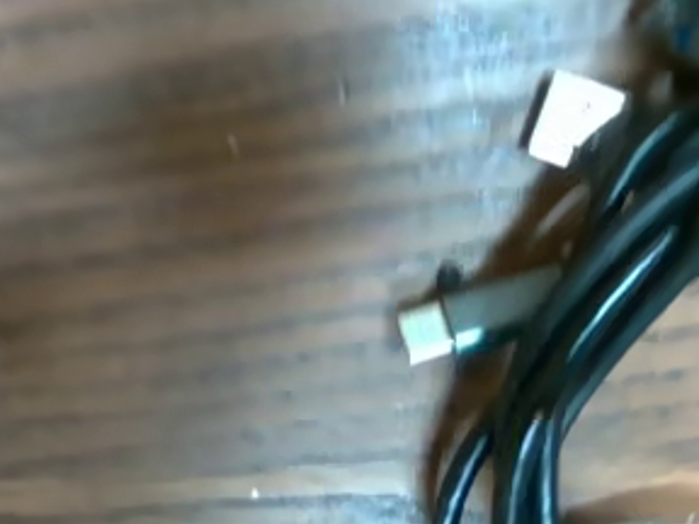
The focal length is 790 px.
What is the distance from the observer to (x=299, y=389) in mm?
131

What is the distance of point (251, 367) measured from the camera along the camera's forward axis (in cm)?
13.0

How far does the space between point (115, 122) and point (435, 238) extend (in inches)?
2.05

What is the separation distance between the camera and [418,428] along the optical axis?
0.437ft

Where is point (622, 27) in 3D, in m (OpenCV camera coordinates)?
(0.042, -0.036, 0.122)

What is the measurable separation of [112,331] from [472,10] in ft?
0.246

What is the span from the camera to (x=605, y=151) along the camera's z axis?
0.407 ft

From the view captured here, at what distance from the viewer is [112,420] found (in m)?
0.131

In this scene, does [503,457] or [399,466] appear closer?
[503,457]

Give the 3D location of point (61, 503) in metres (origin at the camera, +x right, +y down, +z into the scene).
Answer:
(-0.048, 0.041, 0.133)

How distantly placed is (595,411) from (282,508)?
57 mm

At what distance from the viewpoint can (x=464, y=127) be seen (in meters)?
0.124

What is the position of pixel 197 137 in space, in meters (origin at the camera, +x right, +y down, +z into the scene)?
(-0.023, -0.019, 0.123)

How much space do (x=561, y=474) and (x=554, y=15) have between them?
7.7cm

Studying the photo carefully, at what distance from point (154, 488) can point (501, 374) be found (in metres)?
0.062

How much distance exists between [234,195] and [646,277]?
2.46 inches

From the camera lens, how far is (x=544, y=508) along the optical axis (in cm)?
11.4

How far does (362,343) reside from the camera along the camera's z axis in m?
0.130

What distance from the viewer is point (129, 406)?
0.427 ft
